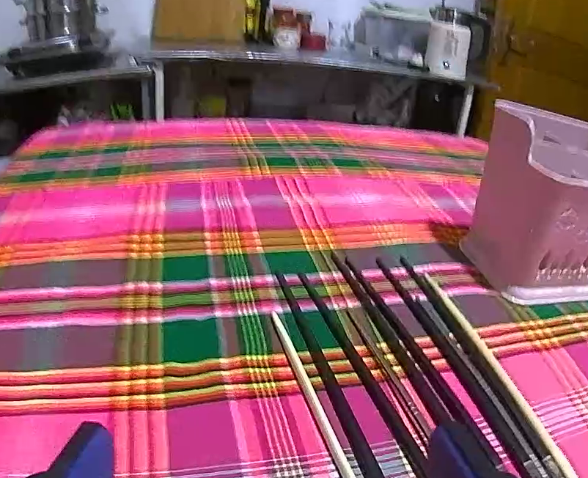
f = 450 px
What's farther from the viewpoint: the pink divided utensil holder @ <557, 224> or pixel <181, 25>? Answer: Pixel <181, 25> is the more distant one.
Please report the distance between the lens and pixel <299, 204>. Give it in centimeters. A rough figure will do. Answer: 43 cm.
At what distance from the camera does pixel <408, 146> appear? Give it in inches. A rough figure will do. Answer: Close to 26 in.
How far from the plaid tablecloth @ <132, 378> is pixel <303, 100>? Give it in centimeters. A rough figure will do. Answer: Close to 157 cm.
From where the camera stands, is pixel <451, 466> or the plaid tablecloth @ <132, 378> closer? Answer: Pixel <451, 466>, I think.
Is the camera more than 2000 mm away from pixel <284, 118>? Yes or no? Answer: No.
